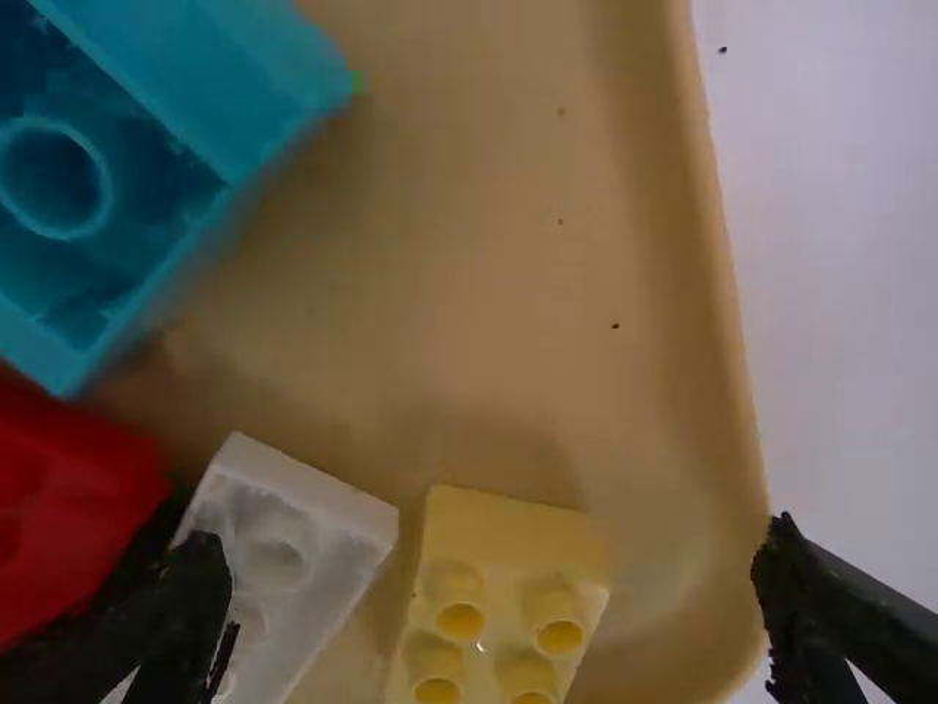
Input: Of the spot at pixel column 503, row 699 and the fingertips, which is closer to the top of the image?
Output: The fingertips.
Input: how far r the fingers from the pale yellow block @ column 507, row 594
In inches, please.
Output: About 0.3 in.
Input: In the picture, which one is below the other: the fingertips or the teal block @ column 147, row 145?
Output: The fingertips.
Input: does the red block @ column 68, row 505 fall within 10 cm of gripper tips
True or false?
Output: True.
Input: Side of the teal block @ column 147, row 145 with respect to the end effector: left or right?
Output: Left.
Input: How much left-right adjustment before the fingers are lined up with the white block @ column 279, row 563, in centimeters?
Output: 3.4 cm to the left.
